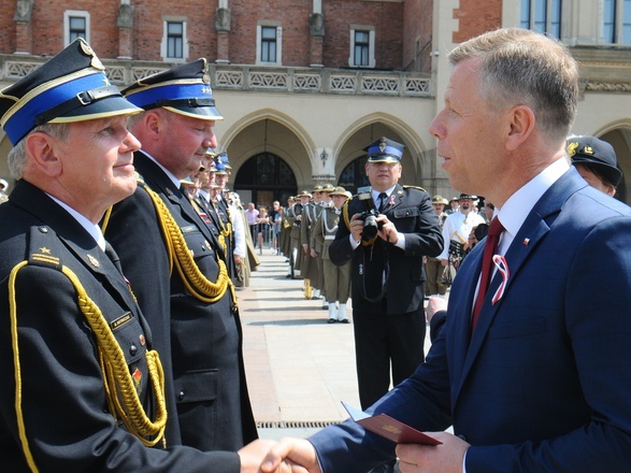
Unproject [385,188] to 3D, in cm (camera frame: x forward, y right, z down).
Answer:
(579, 52, -36)

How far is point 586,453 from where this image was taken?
5.15 ft

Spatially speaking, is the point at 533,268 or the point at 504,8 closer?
the point at 533,268

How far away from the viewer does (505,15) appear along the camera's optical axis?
87.9 feet

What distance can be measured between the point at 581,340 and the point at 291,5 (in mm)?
32613

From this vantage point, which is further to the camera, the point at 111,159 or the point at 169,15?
the point at 169,15

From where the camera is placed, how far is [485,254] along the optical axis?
6.75 feet

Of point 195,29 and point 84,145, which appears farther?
point 195,29

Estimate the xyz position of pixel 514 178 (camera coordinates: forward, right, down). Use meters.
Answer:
(1.93, 0.50, -0.14)

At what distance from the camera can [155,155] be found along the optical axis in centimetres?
339

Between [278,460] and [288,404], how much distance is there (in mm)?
4393

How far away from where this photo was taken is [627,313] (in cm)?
156

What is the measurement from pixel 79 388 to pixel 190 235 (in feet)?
4.74

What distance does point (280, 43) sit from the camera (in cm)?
3262

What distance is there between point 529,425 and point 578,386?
14 cm

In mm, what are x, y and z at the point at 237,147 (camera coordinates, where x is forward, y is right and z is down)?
(31779, -3191, -3612)

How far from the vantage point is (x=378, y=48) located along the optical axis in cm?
3314

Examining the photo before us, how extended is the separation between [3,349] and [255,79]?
25.8 meters

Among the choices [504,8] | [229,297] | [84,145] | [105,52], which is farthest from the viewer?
[105,52]

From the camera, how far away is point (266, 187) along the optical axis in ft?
107

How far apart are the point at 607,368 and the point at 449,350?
584 mm

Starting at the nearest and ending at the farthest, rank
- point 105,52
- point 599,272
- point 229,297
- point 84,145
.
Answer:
point 599,272
point 84,145
point 229,297
point 105,52

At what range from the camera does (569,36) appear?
2666 centimetres
